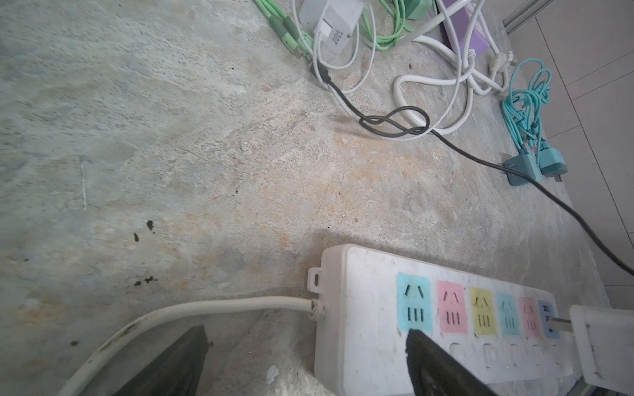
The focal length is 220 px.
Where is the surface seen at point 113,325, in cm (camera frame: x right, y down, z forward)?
(-9.0, 5.0, 10.3)

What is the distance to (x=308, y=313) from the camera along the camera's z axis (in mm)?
136

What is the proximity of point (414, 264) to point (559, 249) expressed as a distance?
1.378 ft

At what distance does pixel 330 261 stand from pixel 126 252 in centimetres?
11.1

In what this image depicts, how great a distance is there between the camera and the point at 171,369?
0.070 metres

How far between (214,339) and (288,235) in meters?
0.070

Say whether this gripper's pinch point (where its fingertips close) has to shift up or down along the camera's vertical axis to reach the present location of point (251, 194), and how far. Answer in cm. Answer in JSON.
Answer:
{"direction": "up", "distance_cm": 6.1}

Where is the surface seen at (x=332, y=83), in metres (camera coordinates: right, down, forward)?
(0.024, -0.112, 0.208)

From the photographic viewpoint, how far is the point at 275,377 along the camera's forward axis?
130 mm

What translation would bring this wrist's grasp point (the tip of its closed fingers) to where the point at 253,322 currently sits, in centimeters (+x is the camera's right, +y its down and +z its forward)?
(-3.1, 1.0, 3.7)

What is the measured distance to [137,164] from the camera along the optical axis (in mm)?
123

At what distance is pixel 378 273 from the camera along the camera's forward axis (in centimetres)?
14.4

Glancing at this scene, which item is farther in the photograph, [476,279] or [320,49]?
[320,49]

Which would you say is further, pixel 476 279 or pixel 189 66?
pixel 476 279

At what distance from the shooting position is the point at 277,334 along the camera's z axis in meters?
0.136

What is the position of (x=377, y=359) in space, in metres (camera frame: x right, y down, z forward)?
(0.041, 0.081, 0.128)

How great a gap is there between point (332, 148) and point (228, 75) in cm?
9.6

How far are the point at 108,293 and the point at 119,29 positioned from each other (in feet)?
0.479

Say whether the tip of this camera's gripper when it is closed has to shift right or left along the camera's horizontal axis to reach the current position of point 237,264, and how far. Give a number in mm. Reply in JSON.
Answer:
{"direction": "left", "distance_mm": 41}

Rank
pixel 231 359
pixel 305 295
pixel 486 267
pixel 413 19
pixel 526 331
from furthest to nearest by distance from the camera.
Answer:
pixel 413 19 → pixel 486 267 → pixel 526 331 → pixel 305 295 → pixel 231 359

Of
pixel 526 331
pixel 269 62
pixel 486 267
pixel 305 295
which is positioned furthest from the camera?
pixel 486 267

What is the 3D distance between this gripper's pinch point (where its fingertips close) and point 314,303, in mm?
41

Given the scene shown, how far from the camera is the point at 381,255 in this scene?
14.9cm

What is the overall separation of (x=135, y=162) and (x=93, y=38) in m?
0.075

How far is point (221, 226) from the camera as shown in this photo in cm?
13.6

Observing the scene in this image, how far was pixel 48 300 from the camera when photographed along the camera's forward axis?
0.314 ft
